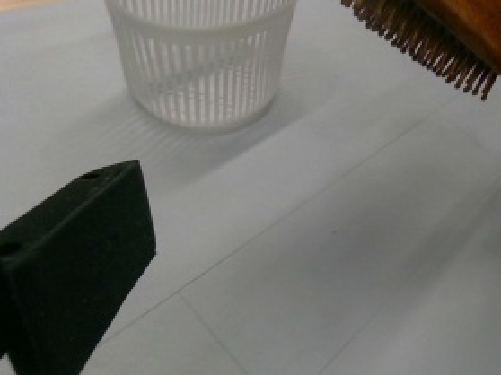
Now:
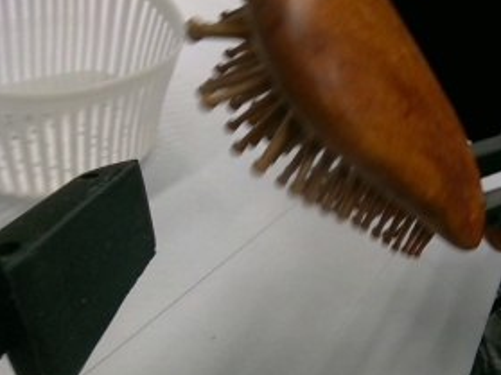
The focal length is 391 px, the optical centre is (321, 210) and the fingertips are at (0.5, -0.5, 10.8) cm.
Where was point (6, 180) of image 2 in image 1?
[182, 115]
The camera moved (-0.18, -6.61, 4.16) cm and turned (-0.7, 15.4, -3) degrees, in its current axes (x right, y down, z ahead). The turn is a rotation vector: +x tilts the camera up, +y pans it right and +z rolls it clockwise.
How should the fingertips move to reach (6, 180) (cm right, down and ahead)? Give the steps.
Match in image 1: (182, 115)
Lens distortion: small
With the camera's turn undone = (182, 115) rotated by (0.7, -15.4, 3) degrees = (53, 84)
Disparity in y = 84 - 180 = -96 px
Pixels from centre = 84 - 210 = -126 px
Depth = (focal length * move down - pixels from centre * move ahead) / disparity = (391 * (-6.61) - (-126) * 4.16) / (-96) = (-2584.51 - (-524.16)) / (-96) = -2060.35 / (-96) = 21.5 cm
Right of the camera ~ -17.6 cm
Down from the camera ~ -1.7 cm
Offset = (right, down, depth) - fingertips = (-17.6, -1.7, 21.5) - (0.5, -0.5, 10.8) = (-18.1, -1.2, 10.7) cm
Between the fingers? no
